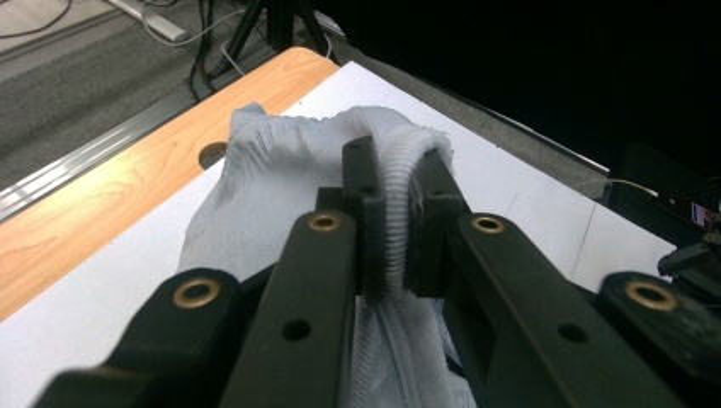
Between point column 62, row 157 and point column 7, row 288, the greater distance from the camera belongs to point column 62, row 157.
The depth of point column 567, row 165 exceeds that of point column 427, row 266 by 56.8 inches.
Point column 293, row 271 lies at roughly 2.6 inches from the camera.
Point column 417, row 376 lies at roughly 4.1 inches from the camera.
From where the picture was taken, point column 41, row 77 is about 52.1 inches away.
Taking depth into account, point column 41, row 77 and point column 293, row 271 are 69.3 inches apart.
